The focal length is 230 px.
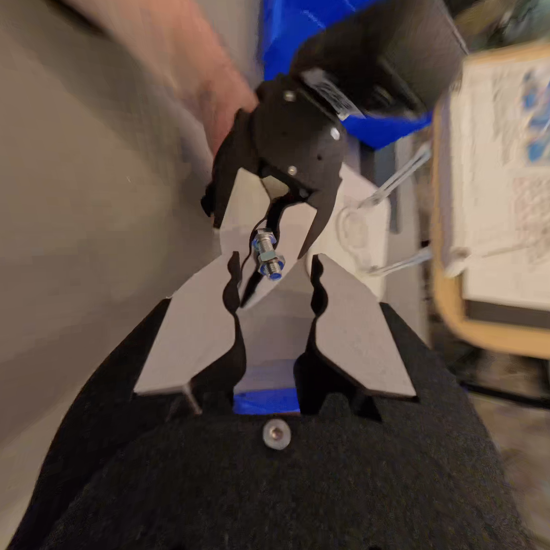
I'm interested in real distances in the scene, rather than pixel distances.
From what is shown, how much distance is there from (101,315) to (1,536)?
0.536ft

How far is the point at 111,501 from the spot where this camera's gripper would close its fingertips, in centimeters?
11.8

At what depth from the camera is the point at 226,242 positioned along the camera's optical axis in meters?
0.151

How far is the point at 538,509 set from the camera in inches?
85.00

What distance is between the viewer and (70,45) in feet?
0.736

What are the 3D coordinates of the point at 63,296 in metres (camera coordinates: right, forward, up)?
(-0.185, 0.201, -0.019)

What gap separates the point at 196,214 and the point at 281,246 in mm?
147

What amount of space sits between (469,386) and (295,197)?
6.578 feet

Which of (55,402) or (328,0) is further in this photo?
(328,0)

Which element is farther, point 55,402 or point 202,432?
point 55,402

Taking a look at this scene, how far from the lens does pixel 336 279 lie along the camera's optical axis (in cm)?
10.3

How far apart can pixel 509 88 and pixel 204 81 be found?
31.8cm

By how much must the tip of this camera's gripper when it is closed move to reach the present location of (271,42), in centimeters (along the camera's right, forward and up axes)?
(-0.5, 14.6, 28.0)

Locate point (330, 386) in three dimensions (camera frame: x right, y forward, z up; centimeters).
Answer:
(1.7, 6.9, -3.3)

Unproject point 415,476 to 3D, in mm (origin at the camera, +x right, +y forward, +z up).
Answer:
(26, 44, -38)

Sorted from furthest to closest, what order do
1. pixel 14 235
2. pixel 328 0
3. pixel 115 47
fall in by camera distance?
1. pixel 328 0
2. pixel 115 47
3. pixel 14 235

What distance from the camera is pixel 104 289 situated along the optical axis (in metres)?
0.217

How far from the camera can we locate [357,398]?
0.062 m

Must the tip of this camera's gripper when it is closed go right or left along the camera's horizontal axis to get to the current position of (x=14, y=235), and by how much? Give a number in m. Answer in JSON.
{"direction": "left", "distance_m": 0.216}

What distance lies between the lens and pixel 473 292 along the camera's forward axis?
20.4 centimetres

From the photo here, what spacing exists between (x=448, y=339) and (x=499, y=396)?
51.6 centimetres

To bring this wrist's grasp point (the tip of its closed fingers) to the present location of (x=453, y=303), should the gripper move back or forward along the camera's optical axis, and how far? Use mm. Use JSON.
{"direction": "forward", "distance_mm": 67}

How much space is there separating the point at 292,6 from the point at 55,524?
0.617 meters

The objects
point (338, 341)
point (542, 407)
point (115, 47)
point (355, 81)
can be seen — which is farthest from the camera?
point (542, 407)

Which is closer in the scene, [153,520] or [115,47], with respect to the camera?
[153,520]

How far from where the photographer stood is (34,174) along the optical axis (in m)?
0.201

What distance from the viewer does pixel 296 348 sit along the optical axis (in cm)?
31.1
